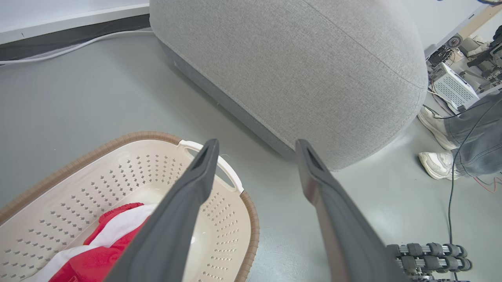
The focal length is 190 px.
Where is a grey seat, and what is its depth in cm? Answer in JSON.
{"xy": [293, 70], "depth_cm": 28.1}
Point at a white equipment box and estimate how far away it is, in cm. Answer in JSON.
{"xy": [454, 88], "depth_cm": 110.5}
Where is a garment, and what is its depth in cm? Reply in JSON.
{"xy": [98, 257], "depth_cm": 19.7}
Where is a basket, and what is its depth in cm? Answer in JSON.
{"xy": [136, 136], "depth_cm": 22.9}
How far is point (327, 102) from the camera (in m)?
0.282
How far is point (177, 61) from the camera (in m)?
0.408
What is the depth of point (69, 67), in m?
0.359
